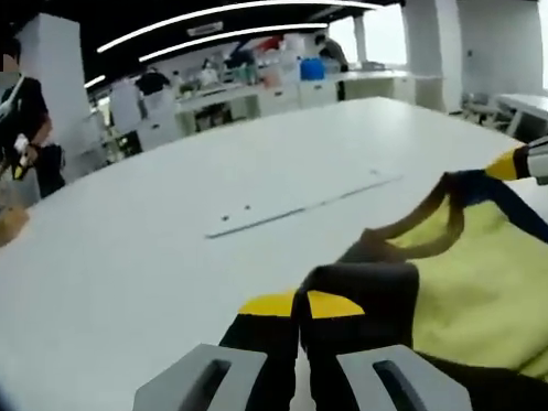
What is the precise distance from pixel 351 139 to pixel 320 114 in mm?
298

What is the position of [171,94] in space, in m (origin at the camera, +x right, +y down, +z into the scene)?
(-0.979, -1.004, 1.848)

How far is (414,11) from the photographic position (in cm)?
245.9

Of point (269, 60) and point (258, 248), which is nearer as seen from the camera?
point (258, 248)

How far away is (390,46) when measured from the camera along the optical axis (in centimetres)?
369.6

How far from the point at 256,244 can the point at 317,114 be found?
60.3 cm

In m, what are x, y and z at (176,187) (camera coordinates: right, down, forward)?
(-0.191, -0.032, 0.431)

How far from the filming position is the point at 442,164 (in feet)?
1.055

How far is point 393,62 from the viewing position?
12.528 feet

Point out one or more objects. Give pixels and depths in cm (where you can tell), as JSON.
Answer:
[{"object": "yellow garment", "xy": [500, 285]}, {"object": "large white table", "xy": [135, 251], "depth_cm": 28.3}]

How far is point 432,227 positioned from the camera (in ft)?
0.687

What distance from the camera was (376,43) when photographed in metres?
4.033

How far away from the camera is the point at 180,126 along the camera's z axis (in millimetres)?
2006

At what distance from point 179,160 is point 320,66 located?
7.051 feet

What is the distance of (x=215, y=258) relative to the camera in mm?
249

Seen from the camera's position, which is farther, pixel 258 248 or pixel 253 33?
pixel 253 33

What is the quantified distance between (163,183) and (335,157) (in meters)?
0.358

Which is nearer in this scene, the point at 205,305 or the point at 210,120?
the point at 205,305
